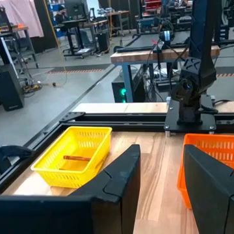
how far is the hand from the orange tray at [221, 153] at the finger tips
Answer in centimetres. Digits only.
34.9

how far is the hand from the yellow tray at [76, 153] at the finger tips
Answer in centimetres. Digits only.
43.8

